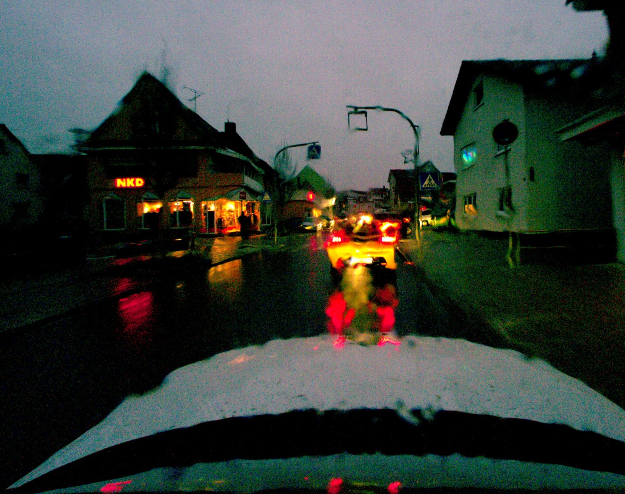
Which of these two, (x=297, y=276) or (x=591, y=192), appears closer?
(x=297, y=276)

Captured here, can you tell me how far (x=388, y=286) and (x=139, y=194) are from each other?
2514 cm

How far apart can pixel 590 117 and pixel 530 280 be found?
3.87 meters

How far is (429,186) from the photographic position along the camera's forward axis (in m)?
12.6

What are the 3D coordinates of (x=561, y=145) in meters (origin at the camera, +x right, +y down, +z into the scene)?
(9.43, -3.73, 10.68)

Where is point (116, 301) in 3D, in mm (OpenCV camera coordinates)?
(-3995, 1064, 7637)

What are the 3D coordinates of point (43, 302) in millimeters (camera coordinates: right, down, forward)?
(-5143, 1013, 7343)

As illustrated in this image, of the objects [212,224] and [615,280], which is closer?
[615,280]

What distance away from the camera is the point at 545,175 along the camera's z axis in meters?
10.9

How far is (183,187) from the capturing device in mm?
26907

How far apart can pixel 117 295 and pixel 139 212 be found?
73.4ft

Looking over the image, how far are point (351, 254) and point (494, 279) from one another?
3.22m

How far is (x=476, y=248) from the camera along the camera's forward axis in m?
11.6

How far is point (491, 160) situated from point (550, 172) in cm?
328

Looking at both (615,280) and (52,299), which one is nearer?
(615,280)

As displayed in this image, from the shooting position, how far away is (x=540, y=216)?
1104 centimetres

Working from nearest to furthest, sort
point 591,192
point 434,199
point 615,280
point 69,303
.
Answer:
point 615,280
point 69,303
point 591,192
point 434,199

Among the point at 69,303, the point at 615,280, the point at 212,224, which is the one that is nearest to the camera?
the point at 615,280

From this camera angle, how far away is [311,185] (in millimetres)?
76633

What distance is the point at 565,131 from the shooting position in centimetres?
704

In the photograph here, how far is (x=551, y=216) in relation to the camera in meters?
11.0

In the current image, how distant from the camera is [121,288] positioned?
330 inches

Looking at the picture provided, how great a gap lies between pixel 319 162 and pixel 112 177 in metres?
17.4
